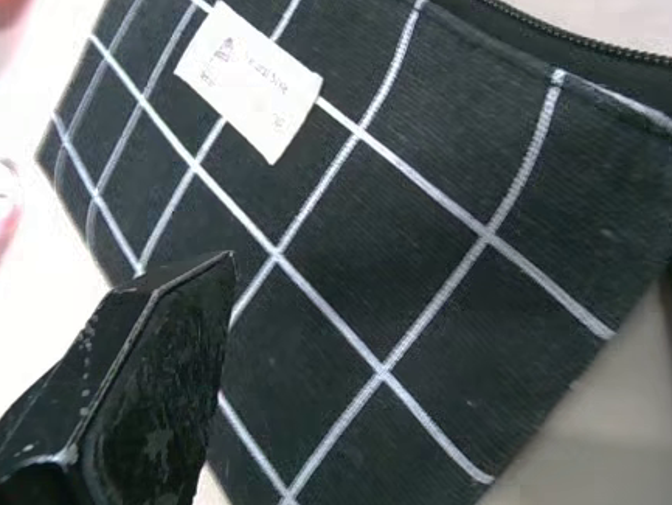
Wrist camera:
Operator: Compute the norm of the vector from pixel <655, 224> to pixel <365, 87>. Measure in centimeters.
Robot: 6.5cm
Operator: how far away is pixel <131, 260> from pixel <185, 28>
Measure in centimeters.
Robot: 6.8cm
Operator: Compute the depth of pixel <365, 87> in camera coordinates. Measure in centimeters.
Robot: 12.8cm
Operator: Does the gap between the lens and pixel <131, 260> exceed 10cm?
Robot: yes
